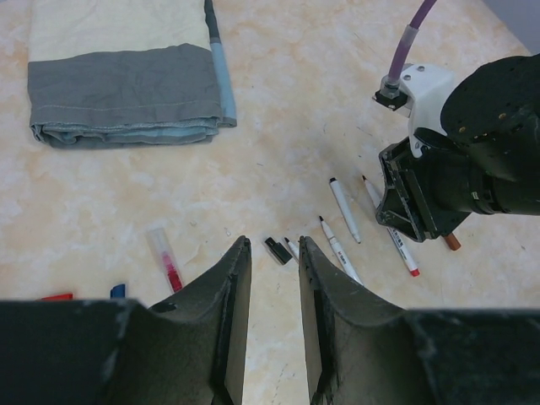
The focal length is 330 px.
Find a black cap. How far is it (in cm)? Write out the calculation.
Pixel: (278, 249)
Opposite edges: (268, 238), (287, 261)
Span in pixels = sqrt((287 - 268)^2 + (261 - 238)^2) = 30 px
Actual span ≈ 3.2 cm
Distance from the camera = focal length * actual span / span in pixels = 330 * 3.2 / 30 = 35.2 cm
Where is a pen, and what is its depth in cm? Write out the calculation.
Pixel: (334, 185)
Opposite edges: (332, 178), (359, 242)
Span in pixels = sqrt((359 - 332)^2 + (242 - 178)^2) = 69 px
Actual span ≈ 8.2 cm
Distance from the camera = focal length * actual span / span in pixels = 330 * 8.2 / 69 = 39.2 cm
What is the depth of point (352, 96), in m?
0.454
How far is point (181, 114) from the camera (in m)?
0.364
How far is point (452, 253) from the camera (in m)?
0.409
